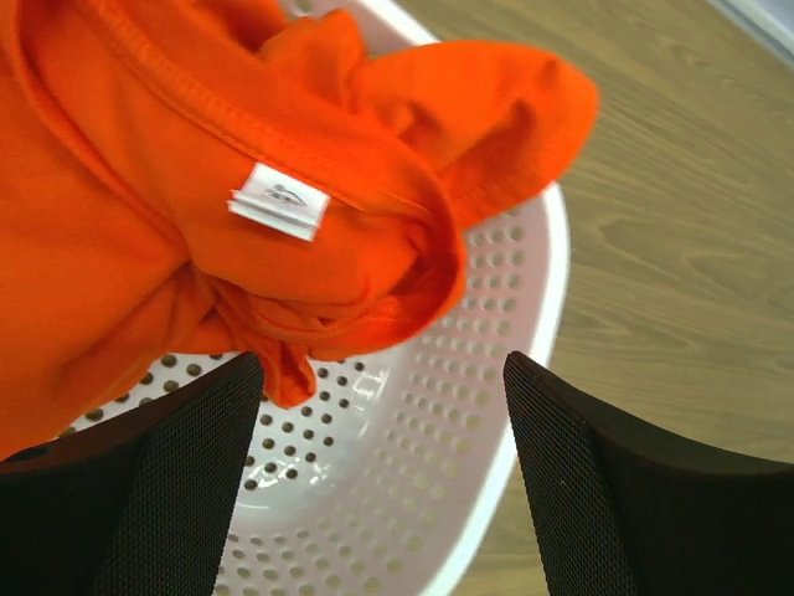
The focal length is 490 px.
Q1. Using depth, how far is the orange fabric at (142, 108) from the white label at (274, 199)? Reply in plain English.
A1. They're about 54mm apart.

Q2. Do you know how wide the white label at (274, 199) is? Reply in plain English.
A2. 26mm wide.

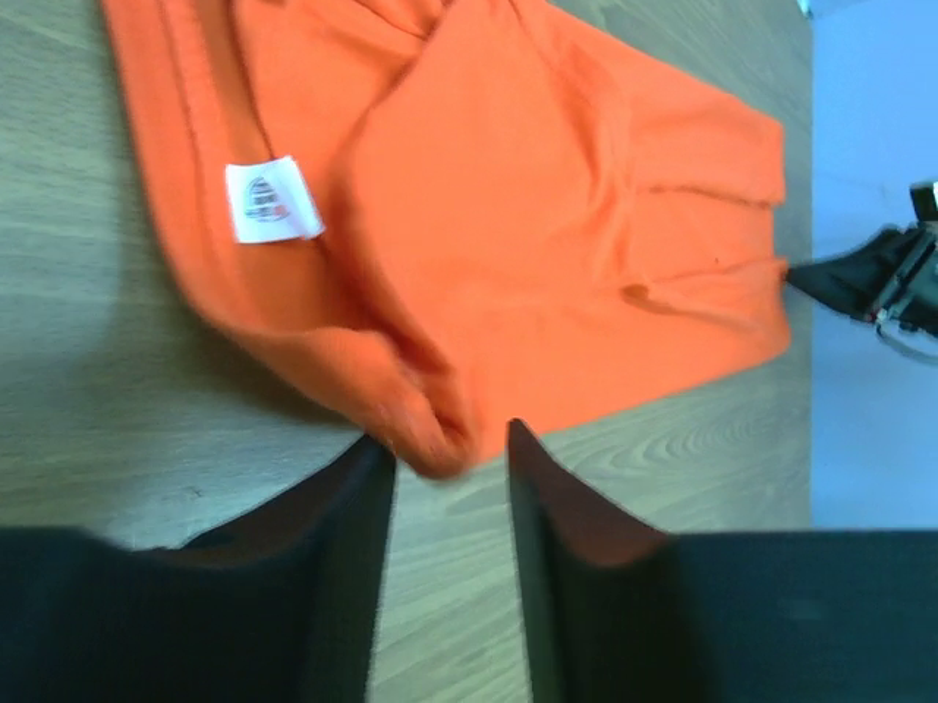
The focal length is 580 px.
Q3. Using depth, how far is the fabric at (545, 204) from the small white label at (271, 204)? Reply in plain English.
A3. They're about 156mm apart.

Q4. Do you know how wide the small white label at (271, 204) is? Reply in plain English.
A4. 24mm wide.

